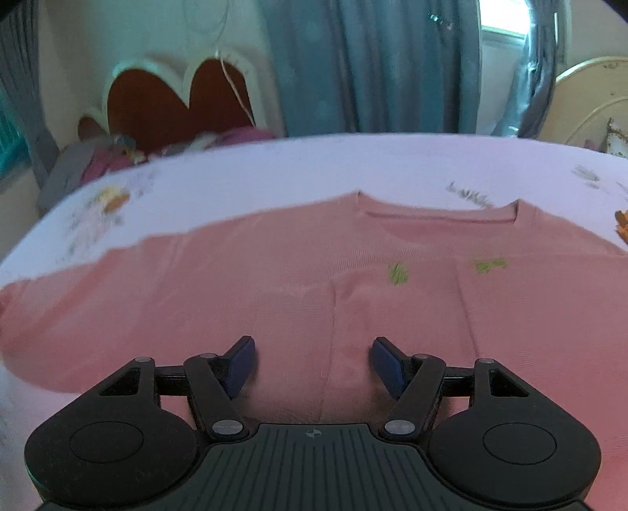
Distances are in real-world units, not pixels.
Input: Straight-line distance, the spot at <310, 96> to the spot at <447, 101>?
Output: about 553 mm
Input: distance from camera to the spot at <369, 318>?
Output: about 172 mm
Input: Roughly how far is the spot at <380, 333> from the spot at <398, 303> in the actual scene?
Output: about 25 mm
